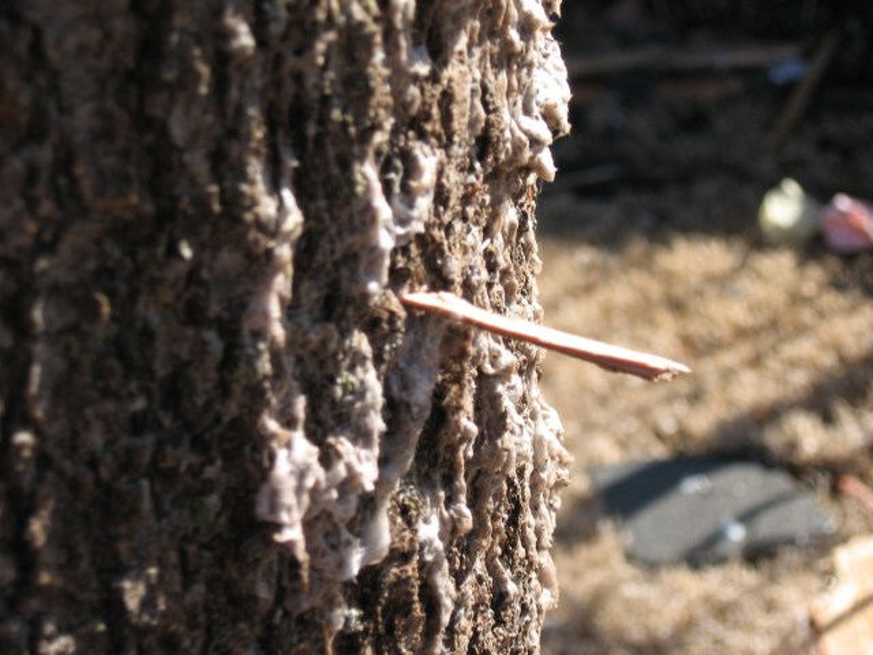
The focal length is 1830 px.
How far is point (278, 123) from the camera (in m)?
0.912
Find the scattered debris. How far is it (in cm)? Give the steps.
Pixel: (708, 509)
Endpoints: (602, 498), (834, 523)
Span in pixels = √((834 − 602)² + (523 − 498)²) = 233 px
Physical span ≈ 25.0 cm
Distance from the camera = focal length × physical span ÷ span in pixels = 1830 × 25.0 ÷ 233 = 196.4 cm
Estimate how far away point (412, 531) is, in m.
1.006
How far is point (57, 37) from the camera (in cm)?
85.8
